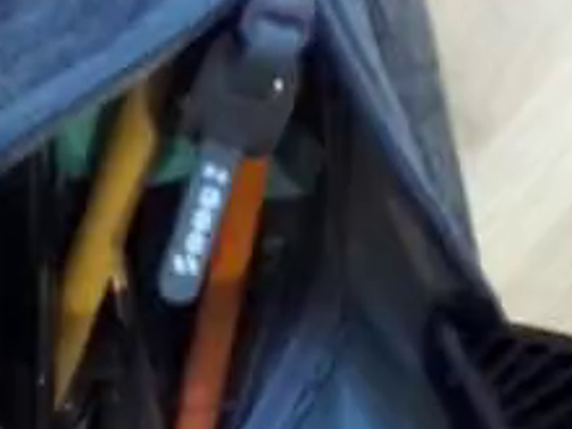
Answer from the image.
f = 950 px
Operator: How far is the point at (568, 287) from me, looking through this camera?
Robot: 13.3 in
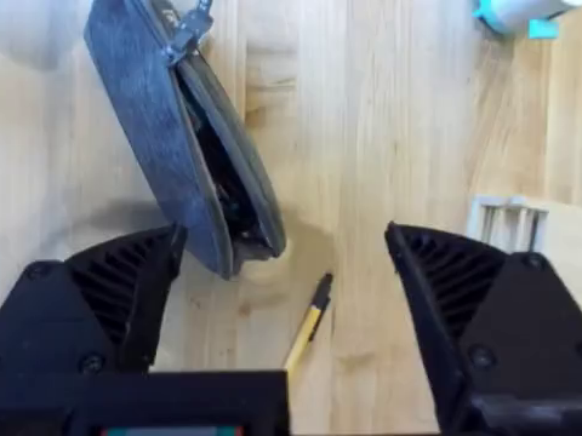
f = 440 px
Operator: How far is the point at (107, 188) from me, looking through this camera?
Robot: 14.2 in
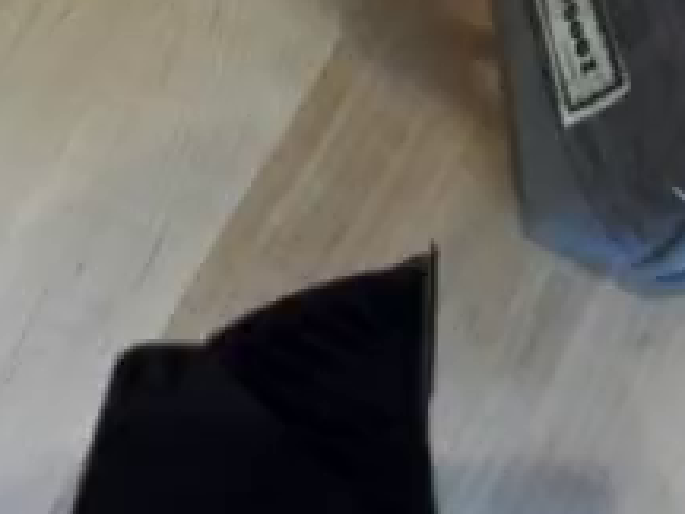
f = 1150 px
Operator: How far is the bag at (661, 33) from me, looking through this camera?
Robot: 9.6 in
